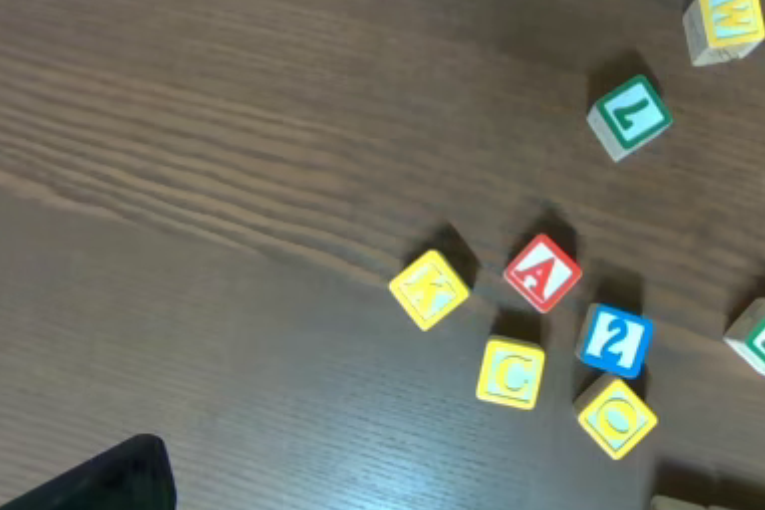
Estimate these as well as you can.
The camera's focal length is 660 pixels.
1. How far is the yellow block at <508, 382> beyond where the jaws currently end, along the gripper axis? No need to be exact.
About 19 cm, forward only.
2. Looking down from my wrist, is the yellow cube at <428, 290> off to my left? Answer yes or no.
yes
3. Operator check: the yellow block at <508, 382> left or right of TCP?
Right, I think.
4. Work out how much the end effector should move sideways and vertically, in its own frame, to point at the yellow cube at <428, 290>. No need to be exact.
The in-plane displacement from the gripper axis to the yellow cube at <428, 290> amounts to 3 cm left and 9 cm down.
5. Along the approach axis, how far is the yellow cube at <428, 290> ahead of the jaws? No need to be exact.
21 cm ahead.
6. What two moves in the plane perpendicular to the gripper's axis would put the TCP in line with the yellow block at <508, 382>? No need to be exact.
It's 1 cm right and 13 cm down in the gripper's frame.
